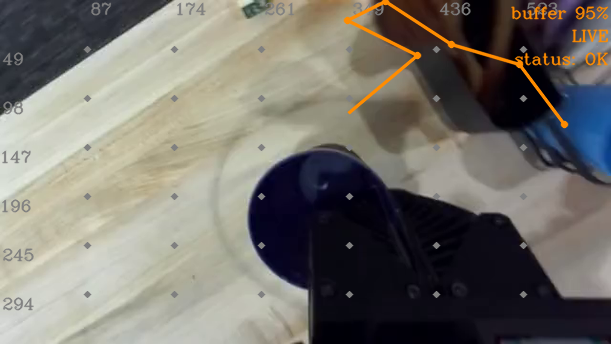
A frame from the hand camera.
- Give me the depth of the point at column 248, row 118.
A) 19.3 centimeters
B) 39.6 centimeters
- B)
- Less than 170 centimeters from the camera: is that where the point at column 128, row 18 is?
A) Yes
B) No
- A)
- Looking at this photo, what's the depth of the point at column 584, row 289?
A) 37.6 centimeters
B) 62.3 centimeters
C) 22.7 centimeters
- A)
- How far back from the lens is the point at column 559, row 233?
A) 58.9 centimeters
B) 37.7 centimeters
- B)
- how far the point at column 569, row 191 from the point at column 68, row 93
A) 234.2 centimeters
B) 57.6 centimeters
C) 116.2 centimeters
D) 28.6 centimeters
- B)
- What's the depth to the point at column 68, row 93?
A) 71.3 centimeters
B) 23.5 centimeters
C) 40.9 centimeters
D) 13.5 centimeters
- C)
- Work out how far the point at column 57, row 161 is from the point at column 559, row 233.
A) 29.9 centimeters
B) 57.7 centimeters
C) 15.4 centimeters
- B)
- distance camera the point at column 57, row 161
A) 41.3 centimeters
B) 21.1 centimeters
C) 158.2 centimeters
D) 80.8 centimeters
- A)
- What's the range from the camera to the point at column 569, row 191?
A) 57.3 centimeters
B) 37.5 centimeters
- B)
